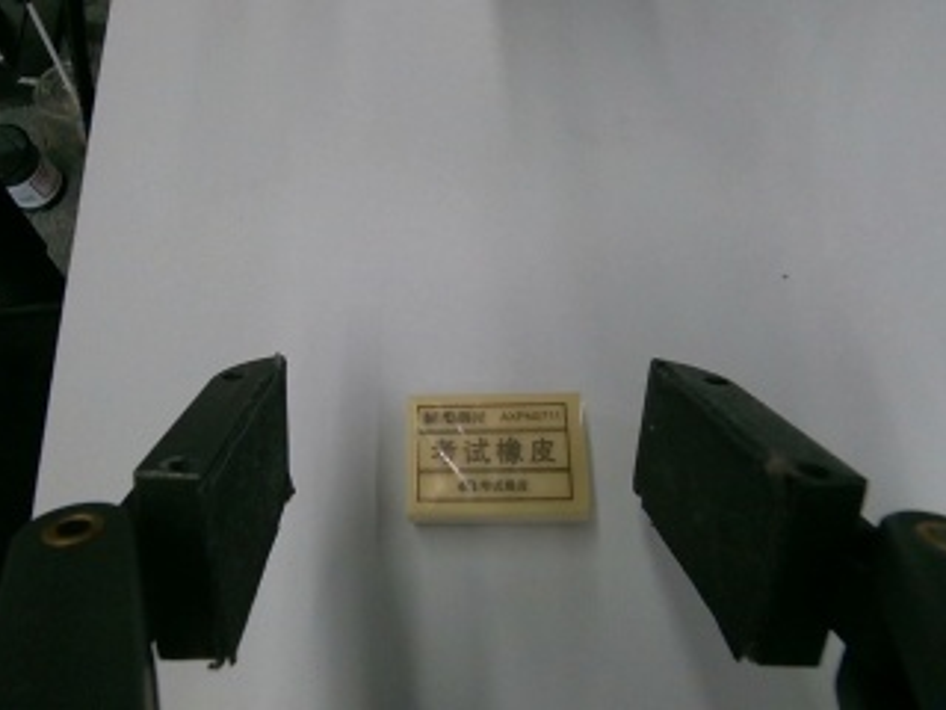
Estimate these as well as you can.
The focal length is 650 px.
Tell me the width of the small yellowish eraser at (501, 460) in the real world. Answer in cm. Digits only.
3.2
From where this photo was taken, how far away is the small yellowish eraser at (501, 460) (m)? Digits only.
0.116
